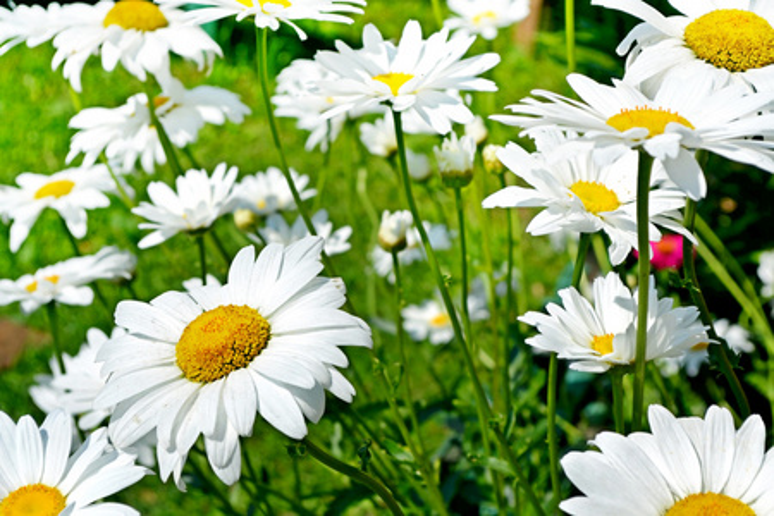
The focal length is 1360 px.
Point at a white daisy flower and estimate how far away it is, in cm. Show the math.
Position in the image: (233, 358)
Opposite edges: (112, 420), (343, 300)
Size in the image = sqrt((343 - 112)^2 + (420 - 300)^2) = 260 px
Real size: about 7.4 cm
Distance from the camera = focal length * real size / size in the image = 1360 * 7.4 / 260 = 38.7 cm
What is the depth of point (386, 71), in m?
0.45
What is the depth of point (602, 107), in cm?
37.9
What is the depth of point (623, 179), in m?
0.42
